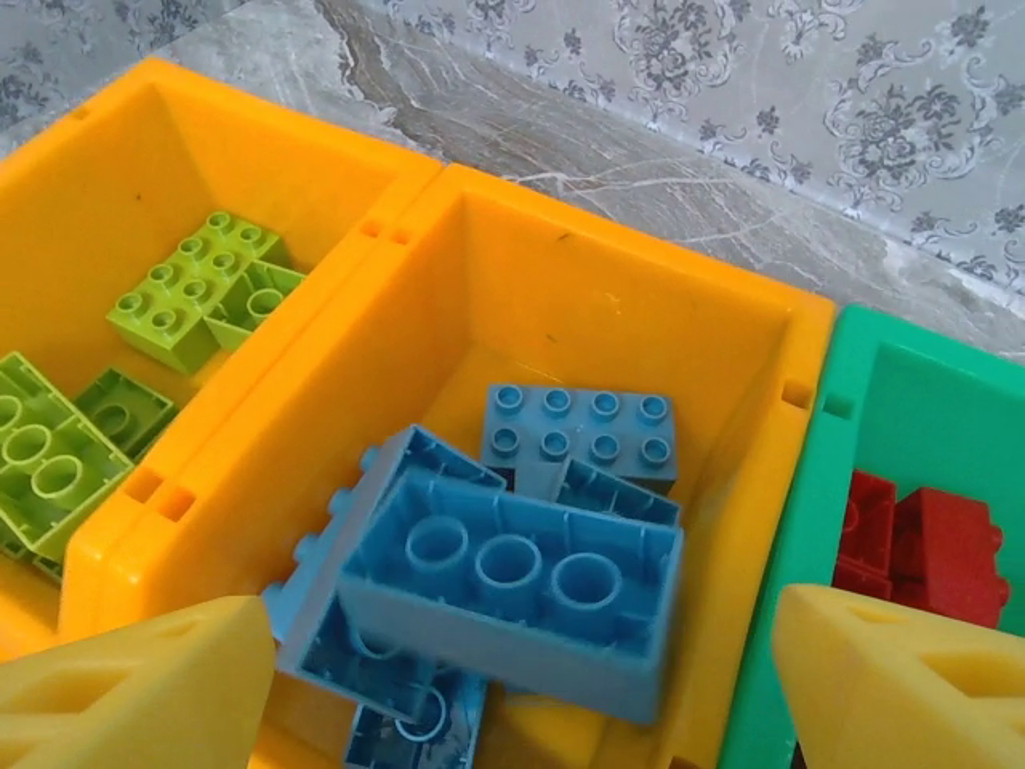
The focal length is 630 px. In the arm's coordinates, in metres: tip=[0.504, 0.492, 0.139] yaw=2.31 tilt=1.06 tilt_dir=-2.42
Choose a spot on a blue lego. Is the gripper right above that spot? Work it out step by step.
Blue lego: at (542, 596)
Spot straight below the gripper: (516, 676)
Offset right in the picture: about 0.006 m
Offset up in the picture: about 0.016 m
Picture right, in the arm's axes = (cos(yaw), sin(yaw)) = (cos(2.31), sin(2.31)) = (-0.674, 0.739)
Picture up, in the arm's axes = (-sin(yaw), cos(yaw)) = (-0.739, -0.674)
Move = offset right * picture right + offset up * picture up = 0.006 * (-0.674, 0.739) + 0.016 * (-0.739, -0.674) = (-0.016, -0.006) m
Goal = tip + move = (0.504, 0.492) + (-0.016, -0.006) = (0.488, 0.486) m
Length of the move = sqrt((-0.016)^2 + (-0.006)^2) = 0.017 m
Lined up (within 0.02 m)? 0.017 < 0.02, so yes
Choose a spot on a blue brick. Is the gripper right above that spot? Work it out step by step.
Blue brick: at (439, 740)
Spot straight below the gripper: (516, 676)
Offset right in the picture: about -0.019 m
Offset up in the picture: about -0.007 m
Picture right, in the arm's axes = (cos(yaw), sin(yaw)) = (cos(2.31), sin(2.31)) = (-0.674, 0.739)
Picture up, in the arm's axes = (-sin(yaw), cos(yaw)) = (-0.739, -0.674)
Move = offset right * picture right + offset up * picture up = -0.019 * (-0.674, 0.739) + (-0.007) * (-0.739, -0.674) = (0.018, -0.009) m
Goal = tip + move = (0.504, 0.492) + (0.018, -0.009) = (0.522, 0.483) m
Length of the move = sqrt(0.018^2 + (-0.009)^2) = 0.02012 m
Lined up (within 0.02 m)? 0.02012 >= 0.02, so no
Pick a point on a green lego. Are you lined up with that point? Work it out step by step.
Green lego: at (157, 316)
Spot straight below the gripper: (516, 676)
Offset right in the picture: about -0.128 m
Offset up in the picture: about 0.127 m
Picture right, in the arm's axes = (cos(yaw), sin(yaw)) = (cos(2.31), sin(2.31)) = (-0.674, 0.739)
Picture up, in the arm's axes = (-sin(yaw), cos(yaw)) = (-0.739, -0.674)
Move = offset right * picture right + offset up * picture up = -0.128 * (-0.674, 0.739) + 0.127 * (-0.739, -0.674) = (-0.008, -0.180) m
Goal = tip + move = (0.504, 0.492) + (-0.008, -0.180) = (0.496, 0.312) m
Length of the move = sqrt((-0.008)^2 + (-0.180)^2) = 0.180 m
Lined up (within 0.02 m)? 0.180 >= 0.02, so no
